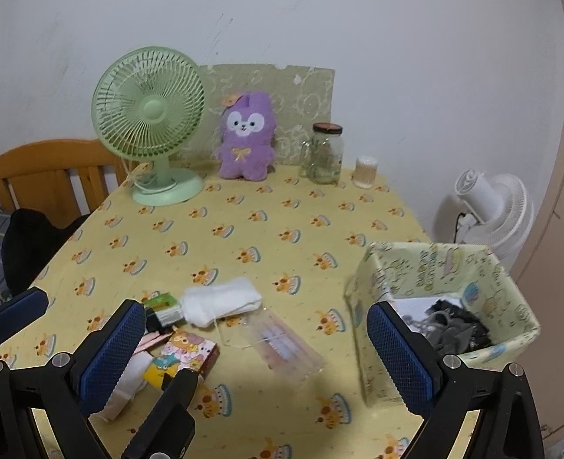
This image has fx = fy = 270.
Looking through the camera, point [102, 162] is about 674mm away.
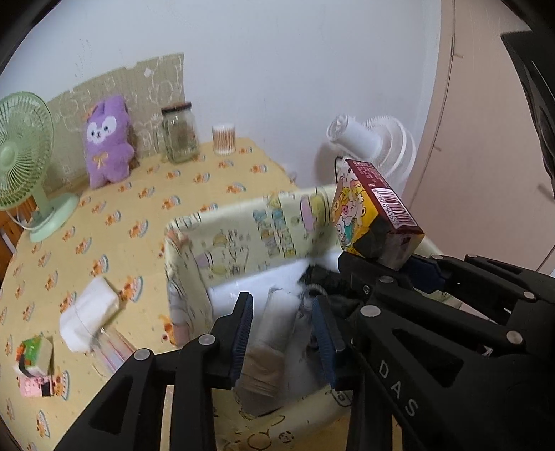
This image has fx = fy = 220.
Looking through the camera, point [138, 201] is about 357mm away.
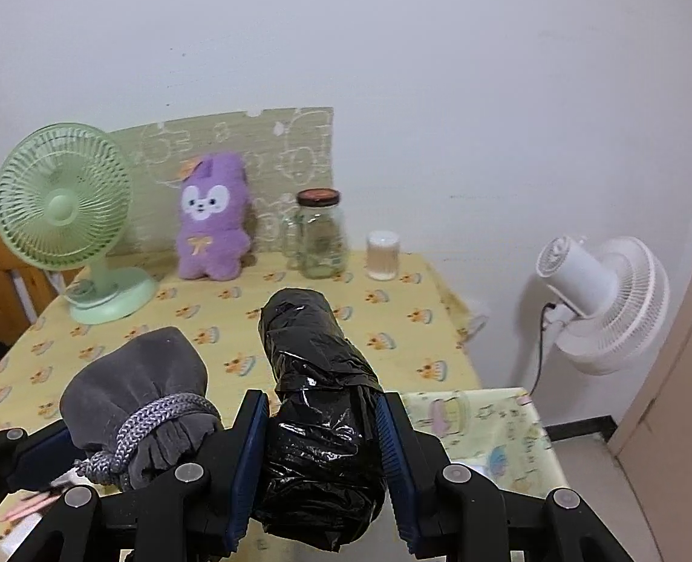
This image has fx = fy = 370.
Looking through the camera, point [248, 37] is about 540mm away.
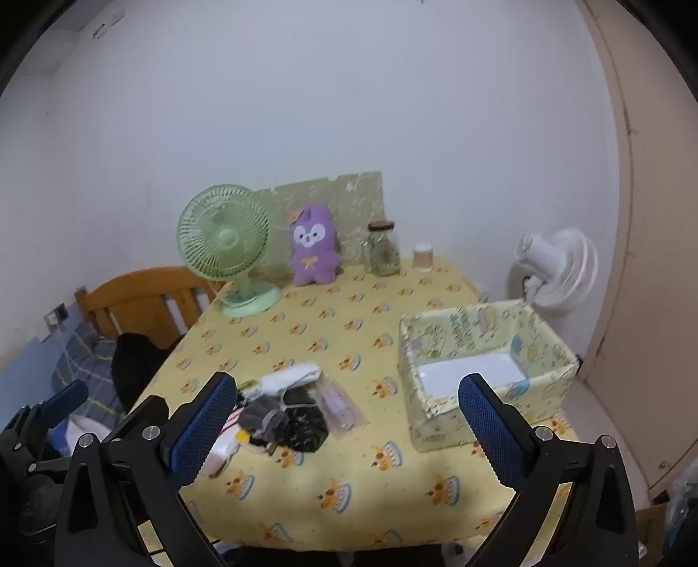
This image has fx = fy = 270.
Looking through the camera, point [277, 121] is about 670mm away.
